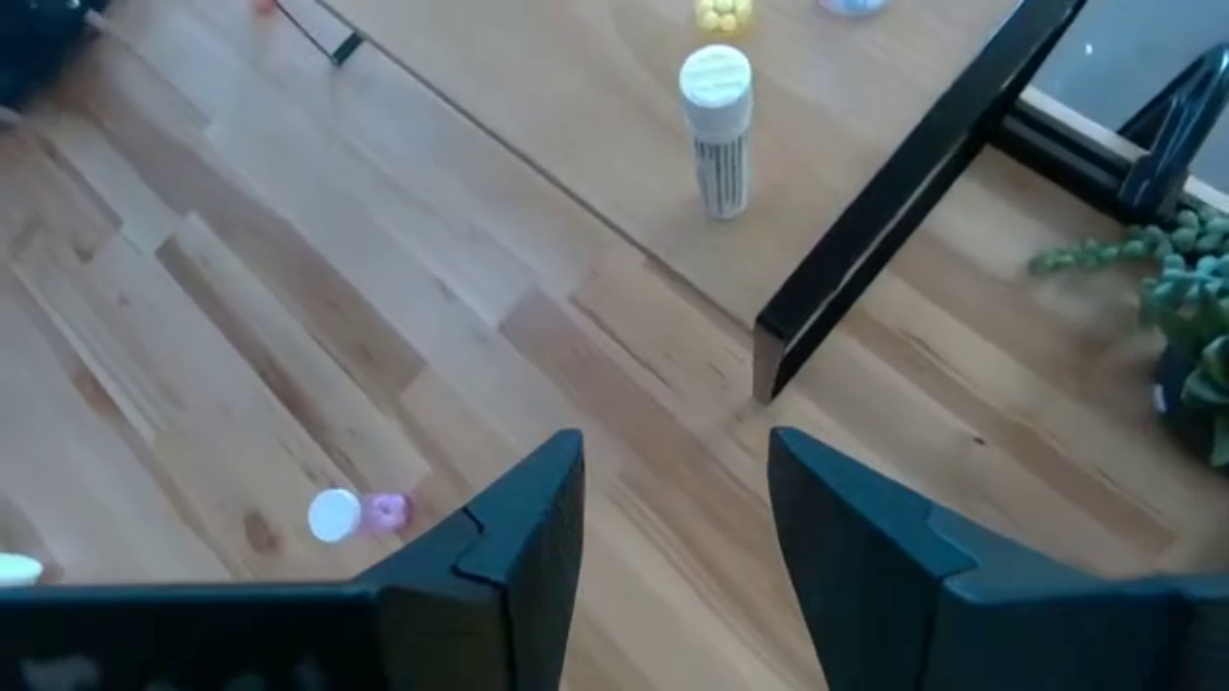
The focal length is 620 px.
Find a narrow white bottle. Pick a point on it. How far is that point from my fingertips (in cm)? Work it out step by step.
Where the fingertips would meet: pixel (687, 453), depth ≈ 10.9 cm
Narrow white bottle: pixel (715, 75), depth ≈ 15.9 cm
Forward = object depth − fingertip depth = 15.9 − 10.9 = 5.0 cm
Right of the fingertips ≈ 1.2 cm
Down from the fingertips ≈ -8.8 cm
Straight-line distance = √(forward² + right² + down²) = √(5.0² + 1.2² + (-8.8)²) = 10.2 cm
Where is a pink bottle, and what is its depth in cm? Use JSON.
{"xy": [342, 515], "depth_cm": 32.1}
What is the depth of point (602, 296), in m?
0.39
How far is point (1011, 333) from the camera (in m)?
0.34
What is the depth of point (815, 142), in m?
0.23
